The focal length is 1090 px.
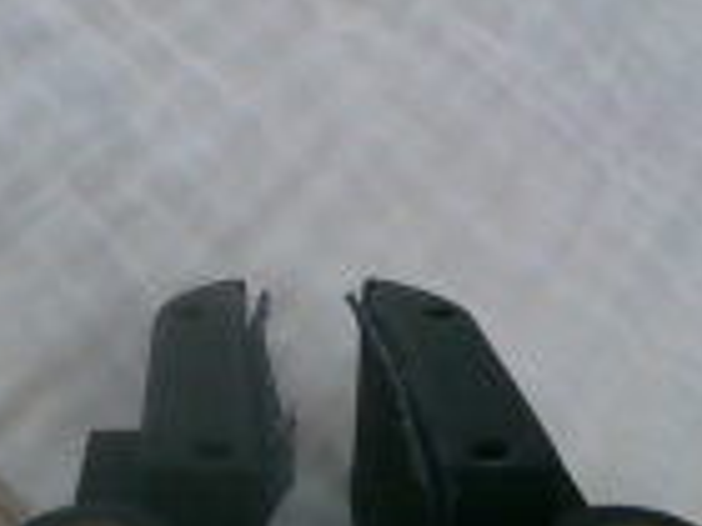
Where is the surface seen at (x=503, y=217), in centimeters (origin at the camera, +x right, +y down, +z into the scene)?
(1.6, -0.5, 12.2)

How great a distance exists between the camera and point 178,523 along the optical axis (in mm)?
71

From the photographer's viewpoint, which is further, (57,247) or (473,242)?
(473,242)

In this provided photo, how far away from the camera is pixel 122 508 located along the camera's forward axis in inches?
2.66

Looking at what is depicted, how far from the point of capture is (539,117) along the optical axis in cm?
13.6

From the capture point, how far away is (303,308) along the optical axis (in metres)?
0.103

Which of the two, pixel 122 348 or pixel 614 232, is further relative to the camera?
pixel 614 232

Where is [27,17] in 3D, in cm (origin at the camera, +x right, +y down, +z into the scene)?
(-3.4, -2.6, 11.2)

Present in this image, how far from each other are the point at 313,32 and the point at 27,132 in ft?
0.135

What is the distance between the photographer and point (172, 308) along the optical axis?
0.295ft

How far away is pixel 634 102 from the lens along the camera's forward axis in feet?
0.477

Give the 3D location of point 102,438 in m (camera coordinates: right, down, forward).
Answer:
(-0.018, 0.013, 0.078)

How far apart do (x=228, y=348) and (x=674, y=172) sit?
2.90 inches

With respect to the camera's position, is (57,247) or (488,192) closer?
(57,247)

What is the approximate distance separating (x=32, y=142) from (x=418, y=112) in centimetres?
4.7

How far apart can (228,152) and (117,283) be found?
21 millimetres

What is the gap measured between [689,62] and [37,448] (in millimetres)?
108

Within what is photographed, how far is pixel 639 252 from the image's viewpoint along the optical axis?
0.125 m

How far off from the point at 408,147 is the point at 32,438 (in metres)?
0.055

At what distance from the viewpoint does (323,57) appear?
128 mm

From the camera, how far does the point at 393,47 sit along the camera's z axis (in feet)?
0.440
